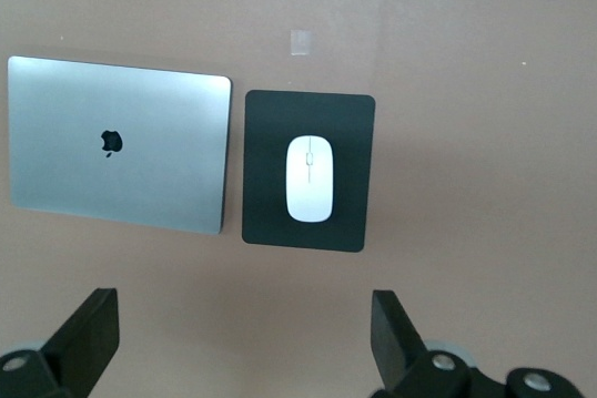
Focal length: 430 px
<question>Does the ray from the fingers go within 3.7 centimeters of the mouse?</question>
<answer>no</answer>
<question>How far ahead along the tool axis is the mouse from the TCP, in centimetres? A rough figure will do. Number only.</question>
<answer>38</answer>
